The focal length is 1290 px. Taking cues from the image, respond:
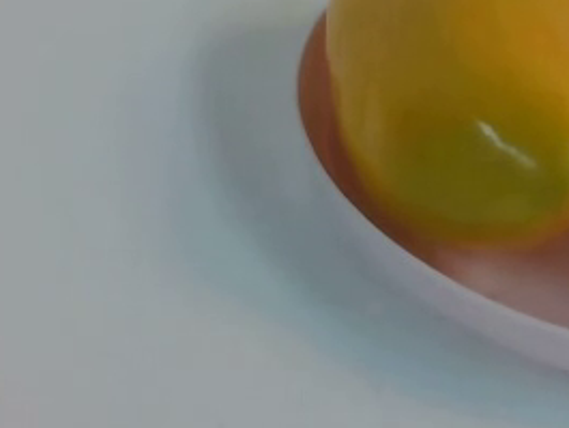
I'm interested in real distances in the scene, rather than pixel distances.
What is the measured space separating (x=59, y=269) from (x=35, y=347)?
25 mm

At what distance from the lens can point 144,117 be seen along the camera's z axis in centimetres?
35.8

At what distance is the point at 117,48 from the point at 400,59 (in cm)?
12.1

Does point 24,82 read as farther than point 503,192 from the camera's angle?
Yes

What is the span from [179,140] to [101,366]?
82mm

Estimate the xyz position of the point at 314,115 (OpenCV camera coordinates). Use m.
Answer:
(0.008, -0.025, 0.330)

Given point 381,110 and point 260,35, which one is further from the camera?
point 260,35

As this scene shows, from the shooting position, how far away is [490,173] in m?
0.277

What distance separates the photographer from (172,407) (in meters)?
0.279

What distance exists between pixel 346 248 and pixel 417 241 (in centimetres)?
1.9

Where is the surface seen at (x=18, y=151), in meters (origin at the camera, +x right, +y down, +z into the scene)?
(-0.072, -0.017, 0.347)

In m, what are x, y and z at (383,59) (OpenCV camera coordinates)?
(0.022, -0.035, 0.295)

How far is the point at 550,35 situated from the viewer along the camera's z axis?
0.938 feet

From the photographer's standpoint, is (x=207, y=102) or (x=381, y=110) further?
(x=207, y=102)

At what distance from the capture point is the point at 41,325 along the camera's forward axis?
29.8cm

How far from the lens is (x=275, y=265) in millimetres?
312

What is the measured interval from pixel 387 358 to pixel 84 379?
6.8 centimetres

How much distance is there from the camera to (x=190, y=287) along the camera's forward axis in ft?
1.007

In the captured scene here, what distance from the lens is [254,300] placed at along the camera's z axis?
30.3 cm

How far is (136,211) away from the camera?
0.327 metres

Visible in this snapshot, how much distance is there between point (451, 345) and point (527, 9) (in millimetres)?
76
